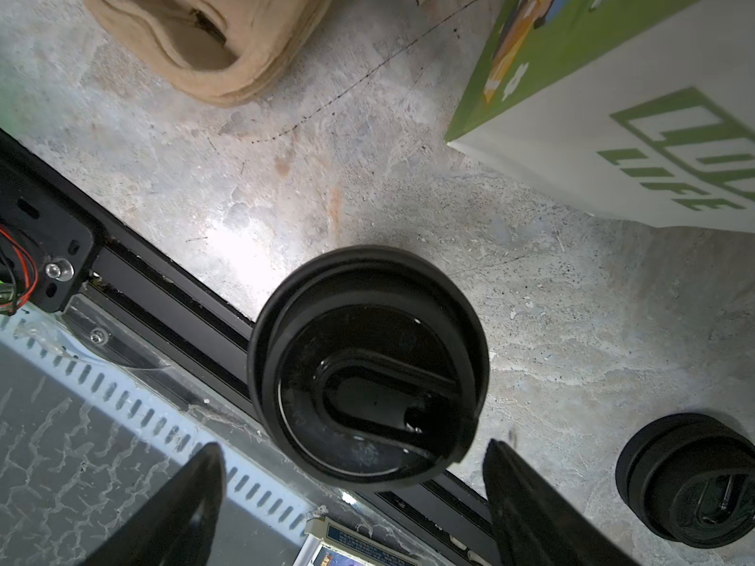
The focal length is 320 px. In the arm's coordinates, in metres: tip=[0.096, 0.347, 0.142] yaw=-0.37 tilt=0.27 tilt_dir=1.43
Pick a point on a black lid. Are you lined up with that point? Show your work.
Black lid: at (370, 350)
Spot straight below the gripper: (351, 434)
Error right in the picture ≈ 0.006 m
Error up in the picture ≈ 0.027 m
Picture right, in the arm's axes = (cos(yaw), sin(yaw)) = (cos(-0.37), sin(-0.37)) = (0.932, -0.362)
Picture up, in the arm's axes = (-sin(yaw), cos(yaw)) = (0.362, 0.932)
Move = error right * picture right + error up * picture up = 0.006 * (0.932, -0.362) + 0.027 * (0.362, 0.932) = (0.015, 0.023) m
New position = tip + move = (0.096, 0.347) + (0.015, 0.023) = (0.111, 0.370) m
Length of the move = sqrt(0.015^2 + 0.023^2) = 0.027 m
Lined up (within 0.02 m)? 0.027 >= 0.02, so no
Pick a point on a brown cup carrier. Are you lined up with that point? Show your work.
Brown cup carrier: at (222, 45)
Spot straight below the gripper: (351, 434)
Error right in the picture ≈ -0.077 m
Error up in the picture ≈ 0.150 m
Picture right, in the arm's axes = (cos(yaw), sin(yaw)) = (cos(-0.37), sin(-0.37)) = (0.932, -0.362)
Picture up, in the arm's axes = (-sin(yaw), cos(yaw)) = (0.362, 0.932)
Move = error right * picture right + error up * picture up = -0.077 * (0.932, -0.362) + 0.150 * (0.362, 0.932) = (-0.017, 0.168) m
New position = tip + move = (0.096, 0.347) + (-0.017, 0.168) = (0.079, 0.515) m
Length of the move = sqrt((-0.017)^2 + 0.168^2) = 0.169 m
Lined up (within 0.02 m)? 0.169 >= 0.02, so no
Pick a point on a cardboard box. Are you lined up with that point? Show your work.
Cardboard box: at (624, 103)
Spot straight below the gripper: (351, 434)
Error right in the picture ≈ 0.072 m
Error up in the picture ≈ 0.094 m
Picture right, in the arm's axes = (cos(yaw), sin(yaw)) = (cos(-0.37), sin(-0.37)) = (0.932, -0.362)
Picture up, in the arm's axes = (-sin(yaw), cos(yaw)) = (0.362, 0.932)
Move = error right * picture right + error up * picture up = 0.072 * (0.932, -0.362) + 0.094 * (0.362, 0.932) = (0.101, 0.062) m
New position = tip + move = (0.096, 0.347) + (0.101, 0.062) = (0.197, 0.409) m
Length of the move = sqrt(0.101^2 + 0.062^2) = 0.119 m
Lined up (within 0.02 m)? 0.119 >= 0.02, so no
